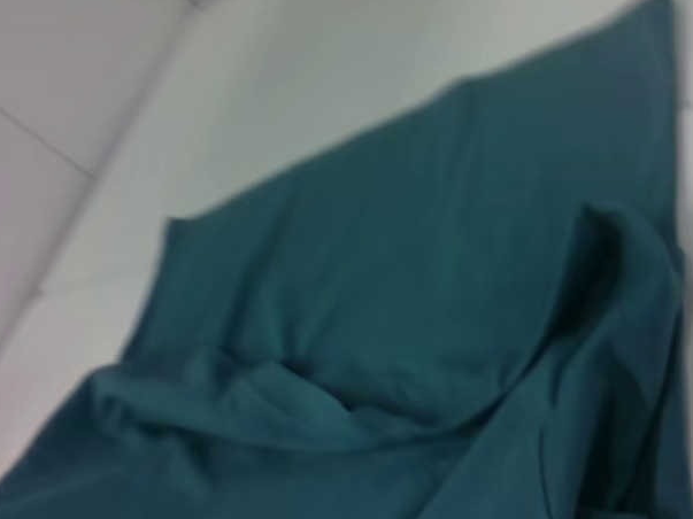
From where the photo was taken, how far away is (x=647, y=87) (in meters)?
0.420

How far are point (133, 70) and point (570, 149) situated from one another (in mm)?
924

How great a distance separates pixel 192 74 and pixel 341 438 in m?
0.747

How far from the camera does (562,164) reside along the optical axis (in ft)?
1.414

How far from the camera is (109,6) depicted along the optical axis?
1.145 meters

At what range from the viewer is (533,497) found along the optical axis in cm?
32.2

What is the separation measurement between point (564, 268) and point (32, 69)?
3.067ft

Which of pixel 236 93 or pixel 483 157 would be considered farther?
pixel 236 93

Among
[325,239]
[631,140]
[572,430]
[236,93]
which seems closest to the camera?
[572,430]

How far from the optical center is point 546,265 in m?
0.396

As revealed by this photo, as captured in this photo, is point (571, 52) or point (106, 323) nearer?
point (571, 52)

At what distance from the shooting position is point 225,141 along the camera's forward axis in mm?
803

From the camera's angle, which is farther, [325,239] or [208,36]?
[208,36]

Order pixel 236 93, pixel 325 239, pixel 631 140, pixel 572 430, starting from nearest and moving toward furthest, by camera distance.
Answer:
1. pixel 572 430
2. pixel 631 140
3. pixel 325 239
4. pixel 236 93

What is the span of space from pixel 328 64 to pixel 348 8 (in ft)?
0.294

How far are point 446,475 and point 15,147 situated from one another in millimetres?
895

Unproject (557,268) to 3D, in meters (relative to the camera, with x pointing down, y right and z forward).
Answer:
(0.005, 0.116, 0.382)

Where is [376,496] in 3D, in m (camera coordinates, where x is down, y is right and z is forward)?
(0.128, 0.016, 0.376)

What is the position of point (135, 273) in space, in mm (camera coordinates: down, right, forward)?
(16, -232, 766)

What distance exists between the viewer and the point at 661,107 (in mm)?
406

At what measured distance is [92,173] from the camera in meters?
1.085

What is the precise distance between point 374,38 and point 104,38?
0.616 m

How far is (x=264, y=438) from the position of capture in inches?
17.92
